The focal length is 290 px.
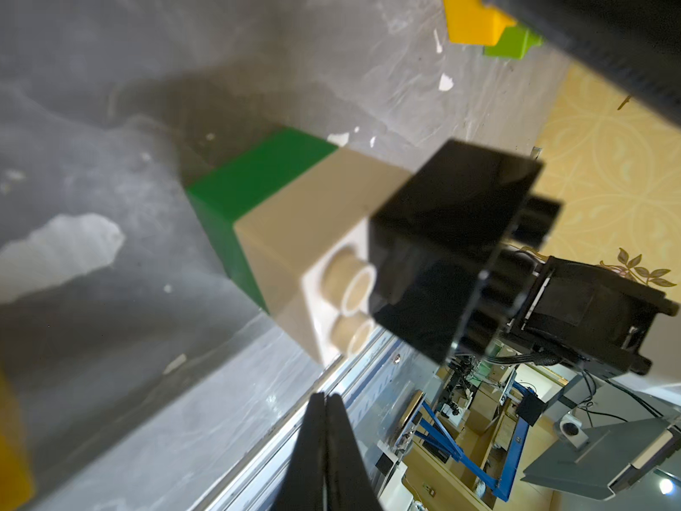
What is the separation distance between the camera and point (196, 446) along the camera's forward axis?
10.3cm

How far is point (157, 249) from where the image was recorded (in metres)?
0.062

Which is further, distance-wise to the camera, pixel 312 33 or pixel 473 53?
pixel 473 53

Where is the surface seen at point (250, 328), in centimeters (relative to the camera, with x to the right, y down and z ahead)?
(-3.2, 2.4, 10.0)

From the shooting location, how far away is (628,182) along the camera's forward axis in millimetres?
469

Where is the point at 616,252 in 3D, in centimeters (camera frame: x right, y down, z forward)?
(46.4, -0.5, 51.6)

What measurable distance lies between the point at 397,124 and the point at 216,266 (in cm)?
9.0

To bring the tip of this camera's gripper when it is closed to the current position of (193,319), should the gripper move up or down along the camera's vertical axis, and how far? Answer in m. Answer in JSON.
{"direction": "up", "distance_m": 0.032}

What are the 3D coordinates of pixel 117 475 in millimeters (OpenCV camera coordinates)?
(-65, 60, 79)

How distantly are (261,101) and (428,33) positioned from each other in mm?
81

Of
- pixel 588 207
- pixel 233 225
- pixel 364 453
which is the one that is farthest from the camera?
pixel 588 207

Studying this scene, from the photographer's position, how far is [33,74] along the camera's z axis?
0.121ft

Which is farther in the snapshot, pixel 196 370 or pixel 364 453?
pixel 364 453

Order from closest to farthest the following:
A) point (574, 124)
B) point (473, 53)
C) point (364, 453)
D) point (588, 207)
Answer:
point (473, 53) → point (364, 453) → point (574, 124) → point (588, 207)

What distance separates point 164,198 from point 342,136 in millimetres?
59

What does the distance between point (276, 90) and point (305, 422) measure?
0.269 ft

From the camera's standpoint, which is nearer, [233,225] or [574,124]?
[233,225]

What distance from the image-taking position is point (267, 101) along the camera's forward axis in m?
0.068

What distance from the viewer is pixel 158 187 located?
56 millimetres

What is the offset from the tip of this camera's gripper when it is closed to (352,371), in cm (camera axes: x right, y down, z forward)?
(1.5, 3.0, 11.4)

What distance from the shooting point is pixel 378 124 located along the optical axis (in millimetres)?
108

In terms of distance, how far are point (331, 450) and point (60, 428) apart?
0.204ft

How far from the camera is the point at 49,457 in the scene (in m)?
0.061

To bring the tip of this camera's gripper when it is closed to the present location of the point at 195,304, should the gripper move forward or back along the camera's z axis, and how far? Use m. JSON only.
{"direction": "back", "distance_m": 0.020}

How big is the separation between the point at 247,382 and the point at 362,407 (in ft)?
0.634

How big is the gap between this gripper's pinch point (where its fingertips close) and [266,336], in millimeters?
32

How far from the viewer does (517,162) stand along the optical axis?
0.197 ft
